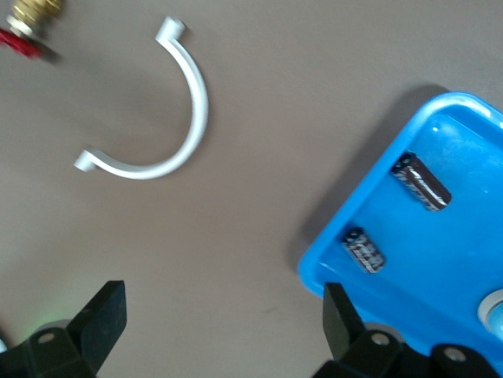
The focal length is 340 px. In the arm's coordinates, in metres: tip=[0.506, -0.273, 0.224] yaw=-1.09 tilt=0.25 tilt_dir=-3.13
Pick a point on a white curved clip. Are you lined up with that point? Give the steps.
White curved clip: at (91, 158)
Where the gripper would land: (259, 165)
Offset right in the picture ≈ -0.187 m
Offset up in the picture ≈ 0.013 m
Picture right, in the arm's axes = (cos(yaw), sin(yaw)) = (cos(-1.09), sin(-1.09)) = (0.462, -0.887)
Picture up, in the arm's axes = (-sin(yaw), cos(yaw)) = (0.887, 0.462)
Move = offset right · picture right + offset up · picture up = -0.187 · (0.462, -0.887) + 0.013 · (0.887, 0.462) = (-0.075, 0.172) m
Target = tip + move = (0.506, -0.273) + (-0.075, 0.172) = (0.431, -0.101) m
Distance to move = √((-0.075)² + 0.172²) = 0.188 m
Lined up (within 0.02 m)? 0.188 ≥ 0.02, so no
